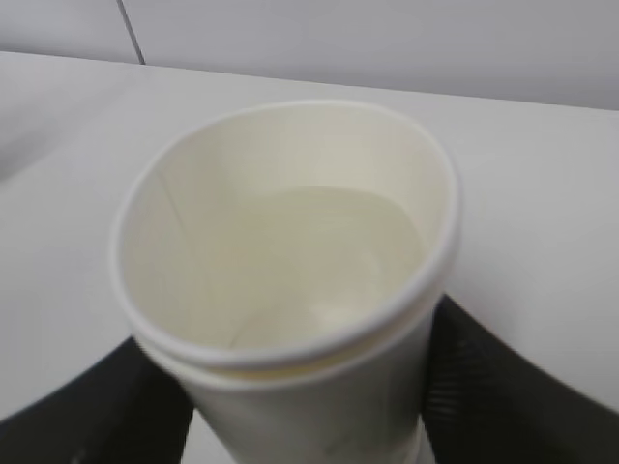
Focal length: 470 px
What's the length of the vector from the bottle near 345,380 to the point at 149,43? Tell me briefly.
No bottle in view, so I can't say.
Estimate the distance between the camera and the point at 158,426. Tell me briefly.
Somewhere near 8.5 centimetres.
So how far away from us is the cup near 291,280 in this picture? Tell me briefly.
Roughly 14.5 centimetres.
